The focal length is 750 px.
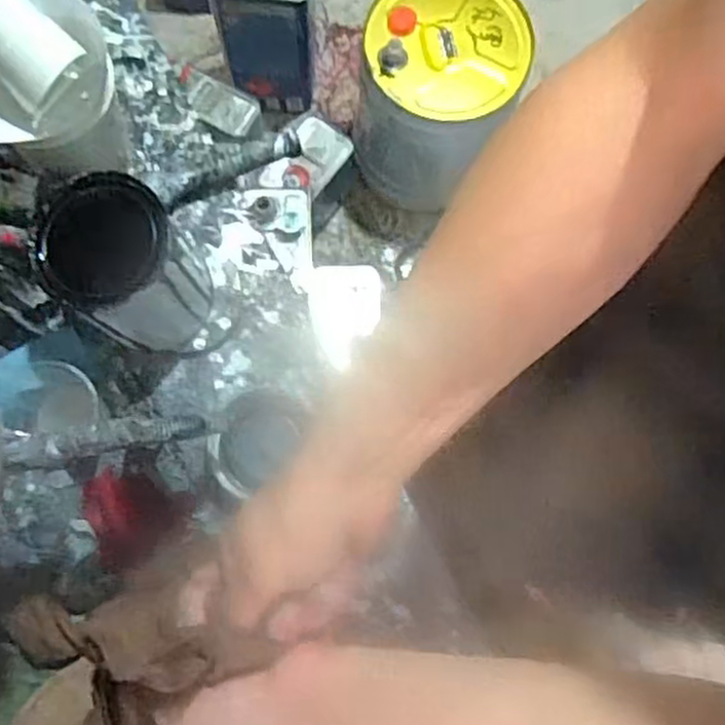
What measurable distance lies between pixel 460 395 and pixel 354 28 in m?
1.41

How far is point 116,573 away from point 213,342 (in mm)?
214

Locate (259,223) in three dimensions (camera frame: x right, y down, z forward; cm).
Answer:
(-15.6, -20.1, 110.2)

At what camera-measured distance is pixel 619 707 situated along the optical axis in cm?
33.0

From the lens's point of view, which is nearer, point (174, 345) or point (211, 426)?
point (211, 426)

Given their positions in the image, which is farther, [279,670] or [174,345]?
[174,345]

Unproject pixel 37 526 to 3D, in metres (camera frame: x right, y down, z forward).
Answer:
(-0.276, 0.139, 0.610)

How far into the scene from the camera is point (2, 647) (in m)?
0.55

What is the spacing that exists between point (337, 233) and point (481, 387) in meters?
1.09

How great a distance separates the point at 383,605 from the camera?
408mm

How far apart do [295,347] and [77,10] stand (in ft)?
1.05

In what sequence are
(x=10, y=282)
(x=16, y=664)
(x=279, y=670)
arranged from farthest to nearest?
1. (x=10, y=282)
2. (x=16, y=664)
3. (x=279, y=670)

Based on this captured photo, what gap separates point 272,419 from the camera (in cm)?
64.3

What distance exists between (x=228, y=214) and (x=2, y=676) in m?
0.43

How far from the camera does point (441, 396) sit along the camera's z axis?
376mm

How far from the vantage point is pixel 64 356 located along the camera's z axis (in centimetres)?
62.9

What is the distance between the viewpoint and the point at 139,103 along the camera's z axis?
0.73 m

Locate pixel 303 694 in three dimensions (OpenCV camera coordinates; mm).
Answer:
(-32, 172, 376)

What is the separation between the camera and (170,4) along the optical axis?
154.7cm

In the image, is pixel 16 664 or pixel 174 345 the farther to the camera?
pixel 174 345

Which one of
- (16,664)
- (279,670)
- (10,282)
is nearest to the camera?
(279,670)

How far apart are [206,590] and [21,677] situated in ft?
0.84

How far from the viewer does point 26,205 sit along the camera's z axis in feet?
2.28
